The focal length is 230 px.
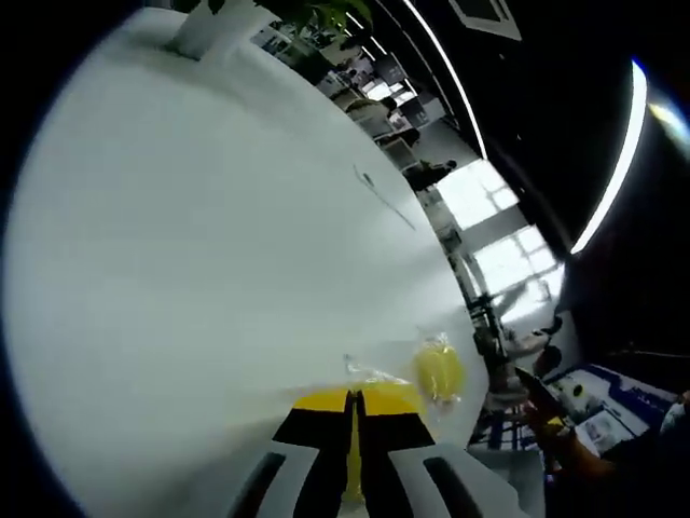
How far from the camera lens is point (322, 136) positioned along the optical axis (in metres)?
0.381

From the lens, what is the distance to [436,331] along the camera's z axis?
0.413m

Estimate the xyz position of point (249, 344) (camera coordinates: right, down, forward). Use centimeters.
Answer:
(-6.2, 3.8, 11.8)

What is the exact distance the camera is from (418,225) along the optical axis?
0.772m

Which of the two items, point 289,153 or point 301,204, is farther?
point 289,153

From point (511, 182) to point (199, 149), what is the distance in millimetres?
5351

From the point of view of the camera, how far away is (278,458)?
0.050 meters

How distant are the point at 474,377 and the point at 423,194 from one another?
4.211 m

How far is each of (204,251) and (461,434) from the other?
474 mm

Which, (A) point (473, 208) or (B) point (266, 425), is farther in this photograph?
(A) point (473, 208)

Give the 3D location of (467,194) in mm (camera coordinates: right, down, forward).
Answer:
(2452, -1869, 4363)

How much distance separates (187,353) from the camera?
8.5cm

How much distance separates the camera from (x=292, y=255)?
0.183 meters

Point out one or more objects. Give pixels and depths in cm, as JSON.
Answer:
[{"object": "round block", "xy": [439, 370], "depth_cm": 26.2}]

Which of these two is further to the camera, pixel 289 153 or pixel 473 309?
pixel 473 309

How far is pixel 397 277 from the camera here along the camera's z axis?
0.357 meters

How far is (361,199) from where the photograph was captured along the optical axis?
38.6cm

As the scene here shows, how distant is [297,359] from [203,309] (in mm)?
69
